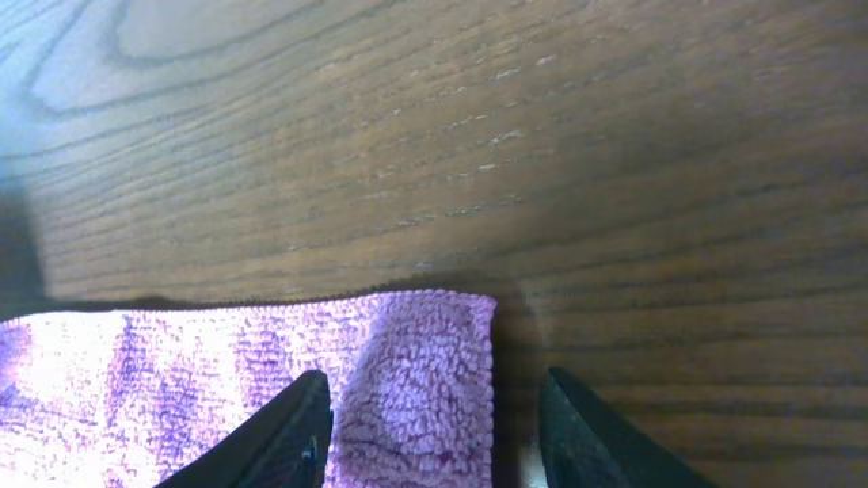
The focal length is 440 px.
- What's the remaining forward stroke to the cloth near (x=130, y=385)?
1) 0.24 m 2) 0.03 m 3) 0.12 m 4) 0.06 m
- 4)
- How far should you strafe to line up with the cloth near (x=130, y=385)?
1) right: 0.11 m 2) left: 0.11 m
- 2)
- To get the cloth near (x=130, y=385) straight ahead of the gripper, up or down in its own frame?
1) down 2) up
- 1)
